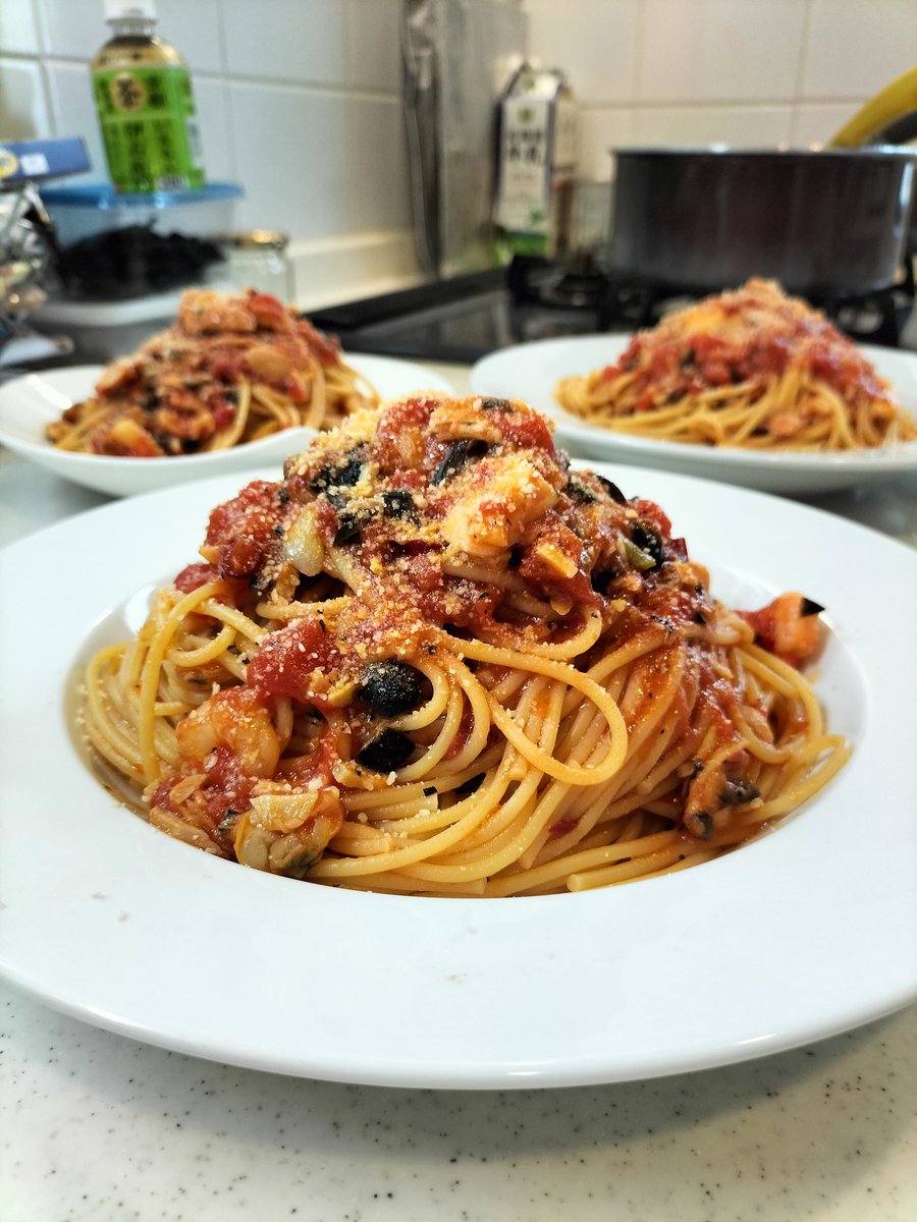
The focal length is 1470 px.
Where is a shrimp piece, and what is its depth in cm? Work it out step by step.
Pixel: (496, 506)
Opposite edges: (451, 548), (538, 469)
Apparent size = √((538 − 451)² + (548 − 469)²) = 118 px
Physical size ≈ 2.5 cm
Distance = focal length × physical size / apparent size = 1470 × 2.5 / 118 = 31.1 cm
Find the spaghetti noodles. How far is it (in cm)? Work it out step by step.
Pixel: (457, 676)
Opposite edges: (103, 652), (818, 707)
Apparent size = √((818 − 103)² + (707 − 652)²) = 717 px
Physical size ≈ 16.2 cm
Distance = focal length × physical size / apparent size = 1470 × 16.2 / 717 = 33.2 cm
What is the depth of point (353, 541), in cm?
33.6
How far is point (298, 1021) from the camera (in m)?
0.257
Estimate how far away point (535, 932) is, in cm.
27.3
